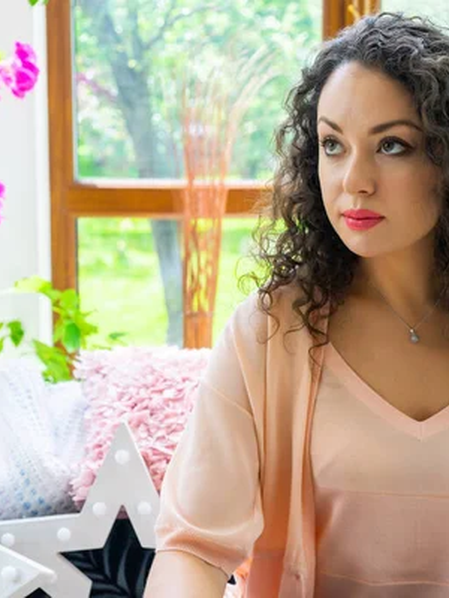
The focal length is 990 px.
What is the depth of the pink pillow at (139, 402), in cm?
169.3
